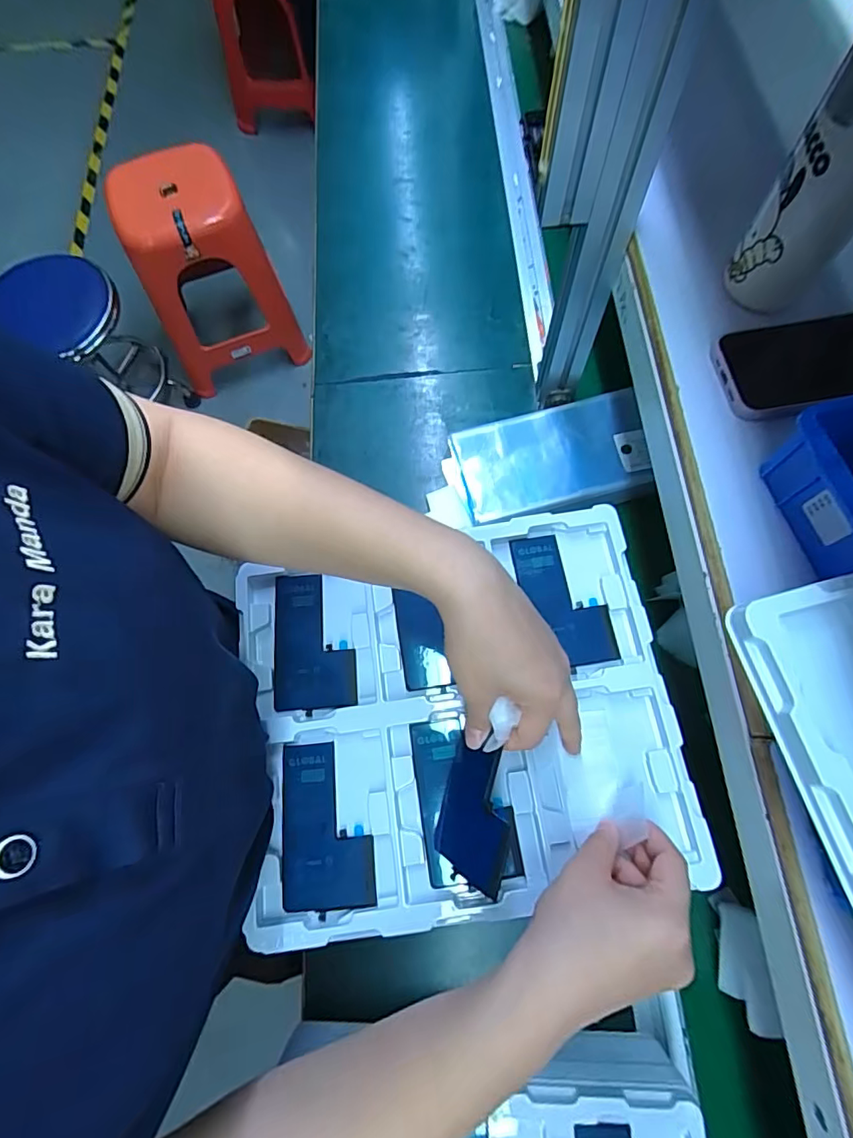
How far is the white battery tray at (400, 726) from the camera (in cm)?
38.5
